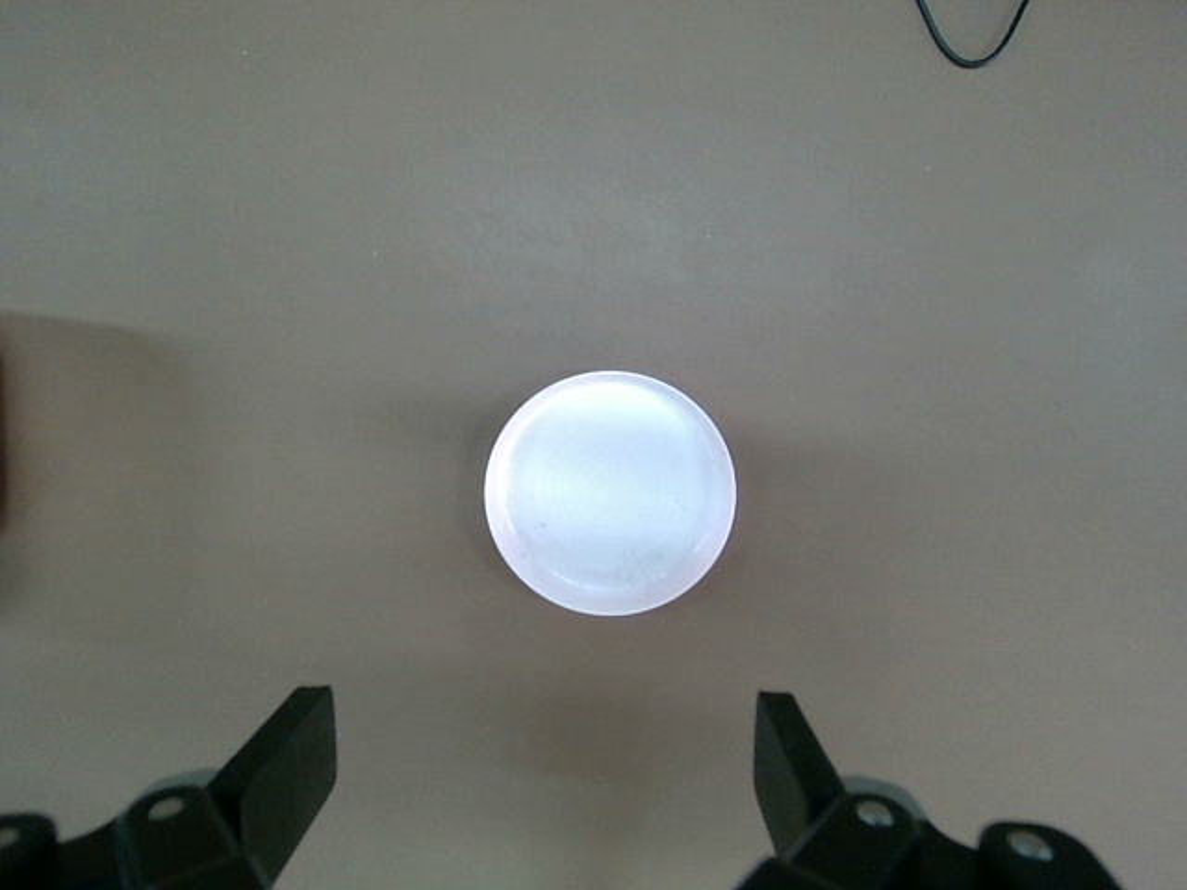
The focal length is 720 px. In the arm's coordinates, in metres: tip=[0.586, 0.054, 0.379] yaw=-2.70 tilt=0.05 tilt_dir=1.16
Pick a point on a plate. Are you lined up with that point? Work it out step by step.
Plate: pixel (612, 490)
Spot straight below the gripper: (596, 454)
Gap right in the picture ~ 0.013 m
Gap up in the picture ~ -0.027 m
Picture right, in the arm's axes = (cos(yaw), sin(yaw)) = (cos(-2.70), sin(-2.70)) = (-0.904, -0.427)
Picture up, in the arm's axes = (-sin(yaw), cos(yaw)) = (0.427, -0.904)
Move = gap right * picture right + gap up * picture up = 0.013 * (-0.904, -0.427) + (-0.027) * (0.427, -0.904) = (-0.023, 0.019) m
New position = tip + move = (0.586, 0.054) + (-0.023, 0.019) = (0.563, 0.073) m
Distance to move = sqrt((-0.023)**2 + 0.019**2) = 0.030 m
Lined up (within 0.02 m)? 0.030 >= 0.02, so no
